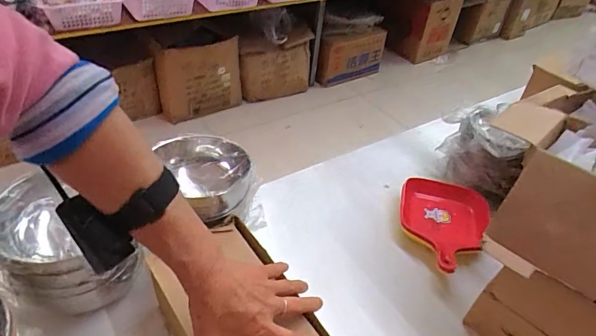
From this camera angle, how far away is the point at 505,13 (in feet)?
8.183

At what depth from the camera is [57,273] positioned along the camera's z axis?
46.8 centimetres

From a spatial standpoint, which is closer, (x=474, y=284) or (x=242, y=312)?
(x=242, y=312)

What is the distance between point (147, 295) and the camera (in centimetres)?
60.3

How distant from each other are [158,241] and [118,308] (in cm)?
31.0

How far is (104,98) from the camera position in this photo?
0.996 ft

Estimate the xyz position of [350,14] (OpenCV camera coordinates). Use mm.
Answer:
(260, -753, 2014)

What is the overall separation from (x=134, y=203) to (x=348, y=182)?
561 mm

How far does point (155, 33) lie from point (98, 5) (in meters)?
0.425

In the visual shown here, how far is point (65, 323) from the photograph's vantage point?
21.67 inches

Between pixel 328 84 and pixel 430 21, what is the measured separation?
2.228 feet

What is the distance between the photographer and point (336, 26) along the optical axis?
208.8 cm

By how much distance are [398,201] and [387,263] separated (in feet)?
0.461

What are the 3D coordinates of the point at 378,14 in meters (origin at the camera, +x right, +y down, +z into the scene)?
(0.400, -0.765, 2.046)

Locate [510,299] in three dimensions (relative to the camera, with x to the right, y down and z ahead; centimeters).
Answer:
(27.0, 16.7, 52.2)

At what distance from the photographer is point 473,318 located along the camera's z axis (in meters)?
0.582

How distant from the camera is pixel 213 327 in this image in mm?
385

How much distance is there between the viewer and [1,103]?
251 mm

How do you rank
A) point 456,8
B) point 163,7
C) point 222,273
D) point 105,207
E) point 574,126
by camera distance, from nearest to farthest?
point 105,207, point 222,273, point 574,126, point 163,7, point 456,8

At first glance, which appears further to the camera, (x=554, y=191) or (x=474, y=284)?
(x=474, y=284)

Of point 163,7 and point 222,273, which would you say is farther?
point 163,7

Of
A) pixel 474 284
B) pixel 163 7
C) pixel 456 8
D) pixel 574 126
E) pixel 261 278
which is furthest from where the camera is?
pixel 456 8

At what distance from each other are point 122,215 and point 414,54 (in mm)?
2479
